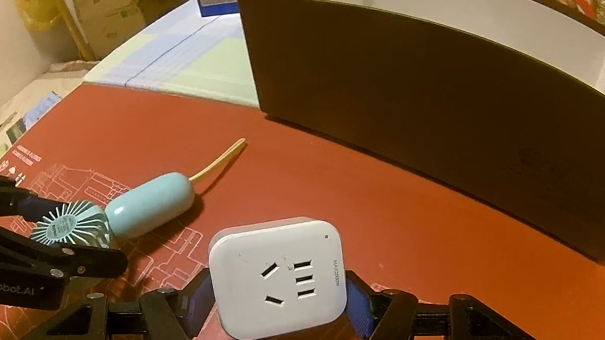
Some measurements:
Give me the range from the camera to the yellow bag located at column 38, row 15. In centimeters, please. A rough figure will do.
Its depth is about 99cm.

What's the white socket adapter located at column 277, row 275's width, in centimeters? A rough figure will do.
It measures about 5cm.

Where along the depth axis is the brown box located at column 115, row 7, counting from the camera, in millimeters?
Roughly 942mm.

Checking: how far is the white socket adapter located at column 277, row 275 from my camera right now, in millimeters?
It's 113mm away.

